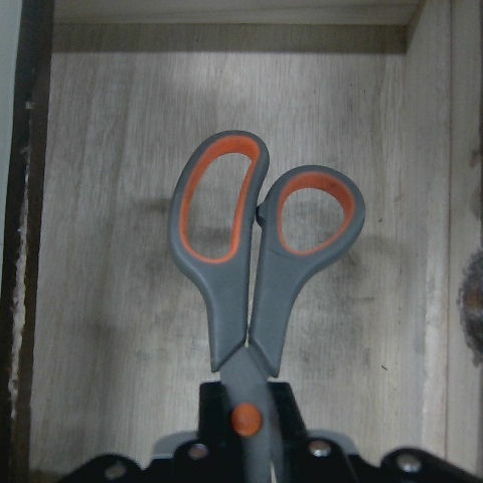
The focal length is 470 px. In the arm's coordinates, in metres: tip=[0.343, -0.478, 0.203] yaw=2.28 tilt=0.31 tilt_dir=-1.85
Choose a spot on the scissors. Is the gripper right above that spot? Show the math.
Scissors: at (245, 349)
Going straight down, the gripper lands at: (245, 411)
Error right in the picture: about 0.002 m
Error up in the picture: about 0.021 m
Picture right, in the arm's axes = (cos(yaw), sin(yaw)) = (cos(2.28), sin(2.28)) = (-0.651, 0.759)
Picture up, in the arm's axes = (-sin(yaw), cos(yaw)) = (-0.759, -0.651)
Move = error right * picture right + error up * picture up = 0.002 * (-0.651, 0.759) + 0.021 * (-0.759, -0.651) = (-0.017, -0.012) m
Target = tip + move = (0.343, -0.478) + (-0.017, -0.012) = (0.326, -0.490) m
Distance to move = sqrt((-0.017)^2 + (-0.012)^2) = 0.021 m
Lined up (within 0.02 m)? 0.021 >= 0.02, so no
